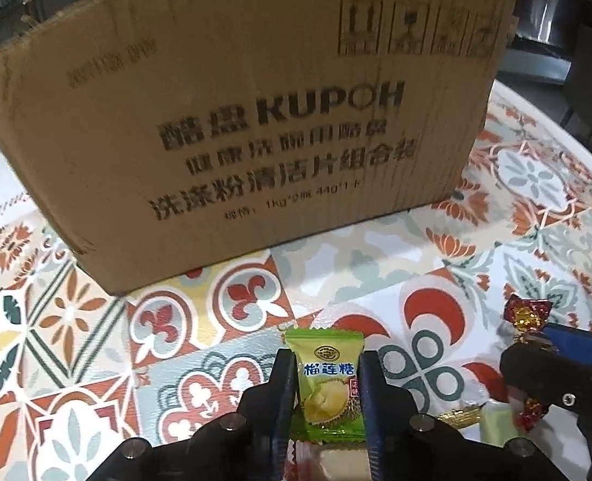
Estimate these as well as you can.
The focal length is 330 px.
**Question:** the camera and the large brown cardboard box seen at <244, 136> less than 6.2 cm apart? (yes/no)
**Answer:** No.

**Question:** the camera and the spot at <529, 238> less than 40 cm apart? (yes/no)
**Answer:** Yes.

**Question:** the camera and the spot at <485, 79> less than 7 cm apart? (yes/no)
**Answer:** No.

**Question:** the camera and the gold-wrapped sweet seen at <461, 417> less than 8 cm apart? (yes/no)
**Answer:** No.

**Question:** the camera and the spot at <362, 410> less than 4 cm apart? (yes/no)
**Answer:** No.

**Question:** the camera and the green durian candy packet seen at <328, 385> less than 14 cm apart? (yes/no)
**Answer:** Yes.

